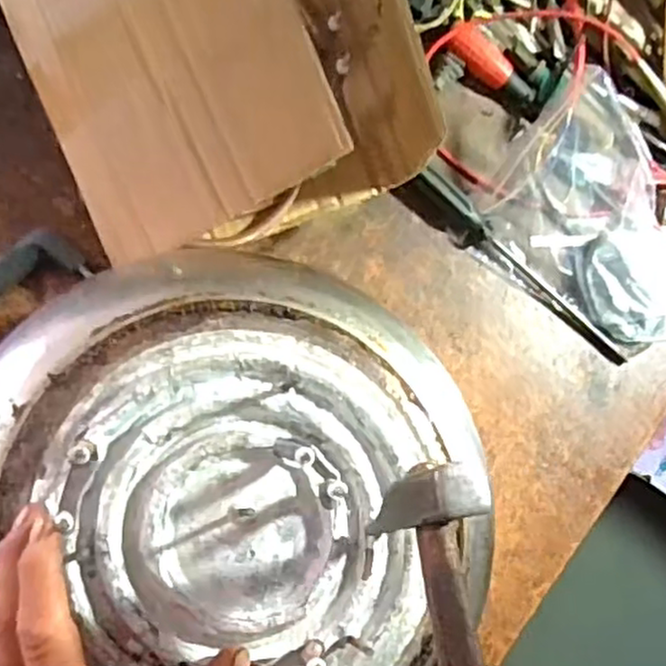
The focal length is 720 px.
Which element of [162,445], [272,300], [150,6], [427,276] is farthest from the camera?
[427,276]

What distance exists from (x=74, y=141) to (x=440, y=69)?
0.274m

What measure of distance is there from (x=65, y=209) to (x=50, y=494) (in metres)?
0.230

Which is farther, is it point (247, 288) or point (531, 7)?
point (531, 7)

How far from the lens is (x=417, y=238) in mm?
551

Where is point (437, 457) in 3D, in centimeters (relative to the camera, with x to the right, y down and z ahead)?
(5.5, 6.7, 37.9)

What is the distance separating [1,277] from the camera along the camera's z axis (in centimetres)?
47.2

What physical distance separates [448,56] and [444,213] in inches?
4.60

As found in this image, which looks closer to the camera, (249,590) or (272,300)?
(249,590)

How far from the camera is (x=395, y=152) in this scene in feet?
1.741

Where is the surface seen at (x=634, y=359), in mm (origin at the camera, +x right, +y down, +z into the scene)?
(233, 24, 572)

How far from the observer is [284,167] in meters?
0.424

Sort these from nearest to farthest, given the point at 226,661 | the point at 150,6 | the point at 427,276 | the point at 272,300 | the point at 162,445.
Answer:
1. the point at 226,661
2. the point at 162,445
3. the point at 272,300
4. the point at 150,6
5. the point at 427,276

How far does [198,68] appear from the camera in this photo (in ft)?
1.415

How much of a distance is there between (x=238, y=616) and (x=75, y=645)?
0.250 ft

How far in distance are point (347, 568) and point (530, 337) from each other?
10.90 inches

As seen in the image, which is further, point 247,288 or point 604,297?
point 604,297

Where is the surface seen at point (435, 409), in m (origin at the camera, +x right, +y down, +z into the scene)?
(0.056, 0.043, 0.396)

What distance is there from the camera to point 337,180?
21.18 inches

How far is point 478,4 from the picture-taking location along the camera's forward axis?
0.588m

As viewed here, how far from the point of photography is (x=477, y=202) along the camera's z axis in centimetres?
57.0

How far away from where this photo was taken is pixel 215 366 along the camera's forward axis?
352 millimetres

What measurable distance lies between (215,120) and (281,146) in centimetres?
4.3
